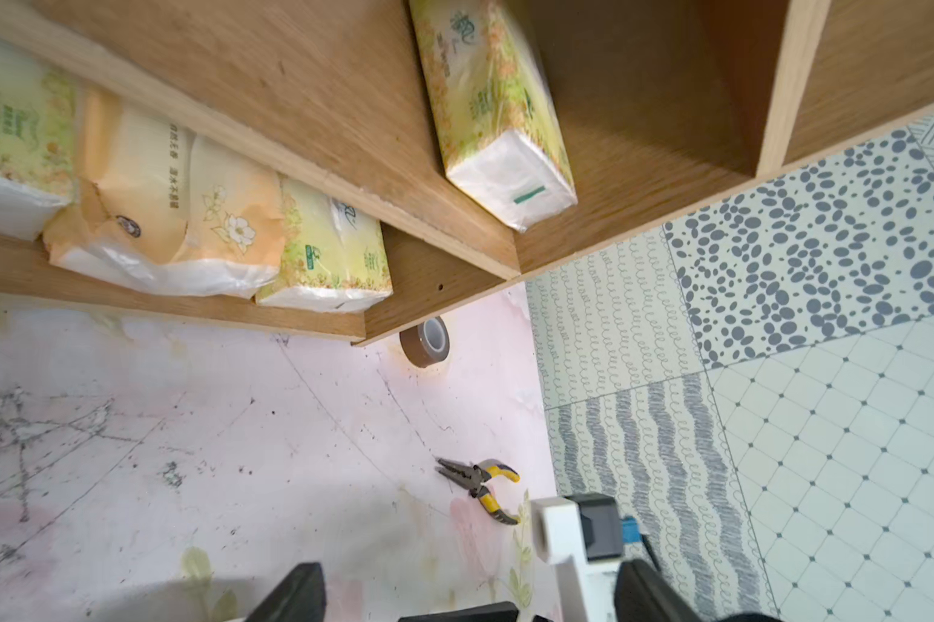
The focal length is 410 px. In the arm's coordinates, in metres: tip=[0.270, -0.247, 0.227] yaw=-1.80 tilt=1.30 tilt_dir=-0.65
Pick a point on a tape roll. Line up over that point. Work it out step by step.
Tape roll: pixel (427, 339)
Where the gripper would land: (104, 620)
Error right in the image: about 0.173 m
Error up in the image: about 0.245 m
Image right, in the arm's axes = (cos(yaw), sin(yaw)) = (cos(-1.80), sin(-1.80)) = (-0.227, -0.974)
Image up, in the arm's axes = (-sin(yaw), cos(yaw)) = (0.974, -0.227)
Move = error right * image right + error up * image up = 0.173 * (-0.227, -0.974) + 0.245 * (0.974, -0.227) = (0.199, -0.224) m
Goal = tip + move = (0.270, -0.247) + (0.199, -0.224) = (0.469, -0.471) m
Length of the move = sqrt(0.199^2 + (-0.224)^2) = 0.300 m
Lined up already (within 0.02 m)? 0.300 >= 0.02, so no
